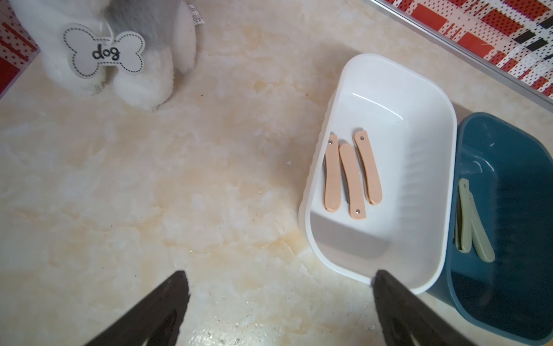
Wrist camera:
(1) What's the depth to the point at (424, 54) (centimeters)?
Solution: ~35.2 cm.
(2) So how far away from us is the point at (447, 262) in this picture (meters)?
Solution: ~0.206 m.
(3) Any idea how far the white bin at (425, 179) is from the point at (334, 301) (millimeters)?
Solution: ~190 mm.
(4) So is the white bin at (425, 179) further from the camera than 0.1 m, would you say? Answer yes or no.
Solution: Yes.
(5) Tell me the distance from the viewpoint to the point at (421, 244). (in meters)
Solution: ~0.231 m.
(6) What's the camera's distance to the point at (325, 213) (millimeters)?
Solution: ~258 mm.
